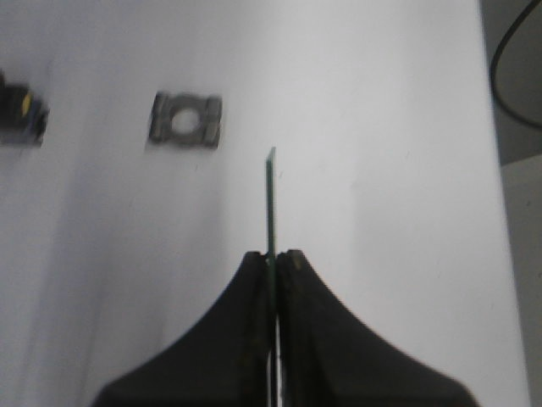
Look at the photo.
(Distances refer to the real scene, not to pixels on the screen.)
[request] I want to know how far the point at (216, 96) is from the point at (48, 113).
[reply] 13.4 cm
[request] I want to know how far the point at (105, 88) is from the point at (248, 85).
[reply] 11.7 cm
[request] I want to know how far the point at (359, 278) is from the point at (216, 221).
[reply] 11.1 cm
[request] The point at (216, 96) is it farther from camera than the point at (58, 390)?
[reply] Yes
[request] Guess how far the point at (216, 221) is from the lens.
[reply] 30.7 cm
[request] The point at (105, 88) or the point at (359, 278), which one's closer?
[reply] The point at (359, 278)
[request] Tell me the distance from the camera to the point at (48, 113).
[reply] 33.4 cm
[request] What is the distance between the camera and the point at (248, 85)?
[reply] 34.5 cm
